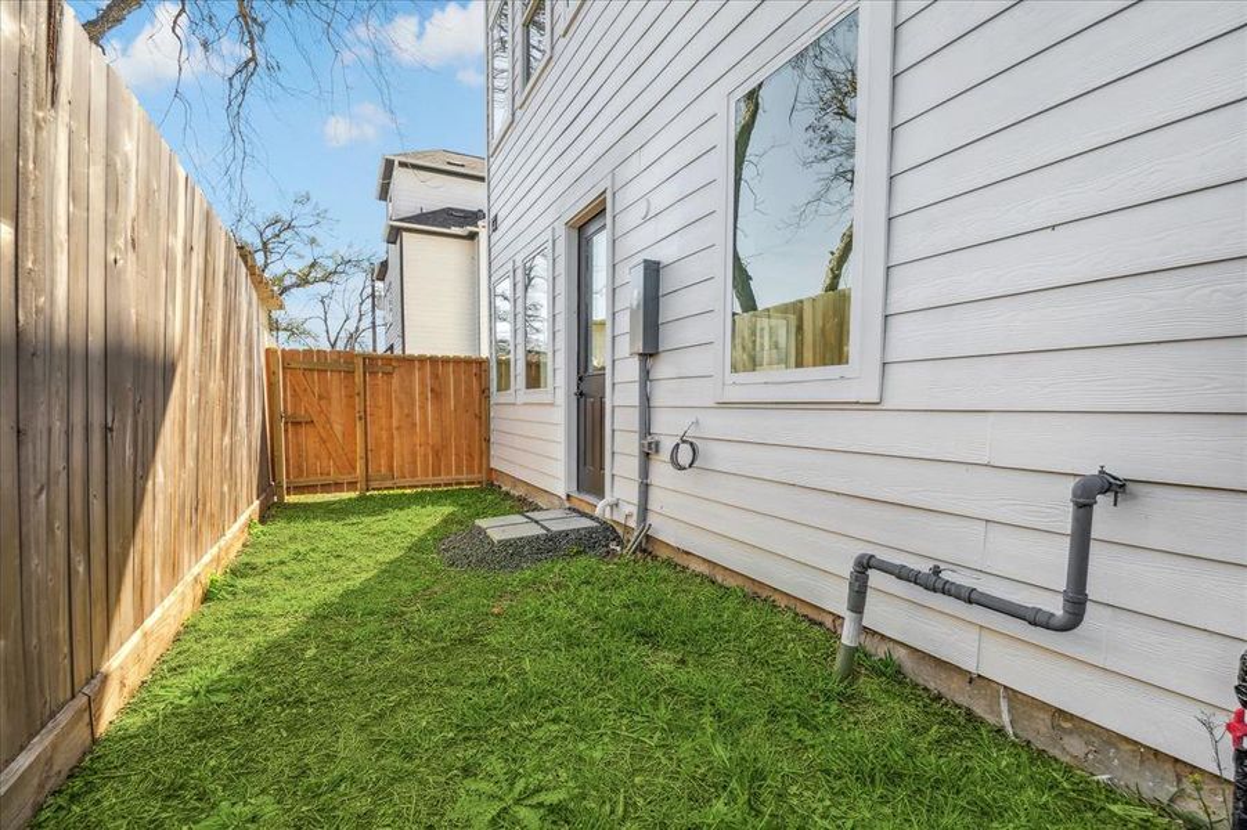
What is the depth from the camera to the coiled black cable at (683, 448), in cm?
308.2
